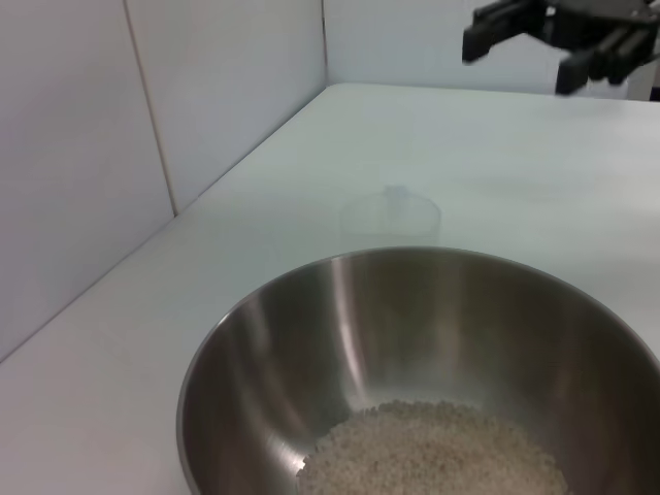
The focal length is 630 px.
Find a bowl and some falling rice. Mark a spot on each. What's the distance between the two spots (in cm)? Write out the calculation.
Bowl: at (361, 330), depth ≈ 39.0 cm
Falling rice: at (399, 448), depth ≈ 36.3 cm
Gap in the image plane ≈ 6.7 cm
Depth gap = 39.0 - 36.3 = 2.7 cm
Straight-line distance = √(gap in the image plane² + depth gap²) = √(6.7² + 2.7²) = 7.2 cm
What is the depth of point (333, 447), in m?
0.36
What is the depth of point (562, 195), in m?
0.58
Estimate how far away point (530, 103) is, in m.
0.77
